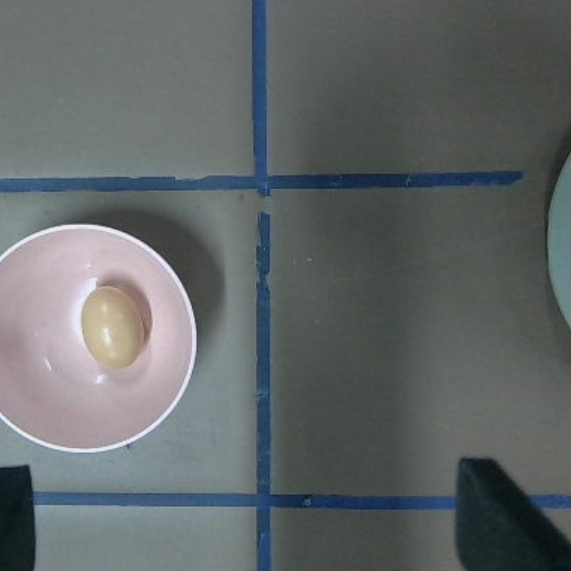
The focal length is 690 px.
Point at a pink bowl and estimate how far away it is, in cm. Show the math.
Location: (39, 379)
Endpoints: (81, 225), (81, 451)
Apparent size = 451 - 225 = 226 px
Real size ≈ 15.2 cm
Distance from the camera = focal length · real size / apparent size = 690 · 15.2 / 226 = 46.4 cm
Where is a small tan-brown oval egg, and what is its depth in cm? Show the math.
Location: (113, 328)
Endpoints: (112, 286), (112, 367)
Apparent size = 367 - 286 = 81 px
Real size ≈ 5.6 cm
Distance from the camera = focal length · real size / apparent size = 690 · 5.6 / 81 = 47.7 cm
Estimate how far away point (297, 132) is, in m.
0.500
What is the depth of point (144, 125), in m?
0.505
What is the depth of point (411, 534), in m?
0.517
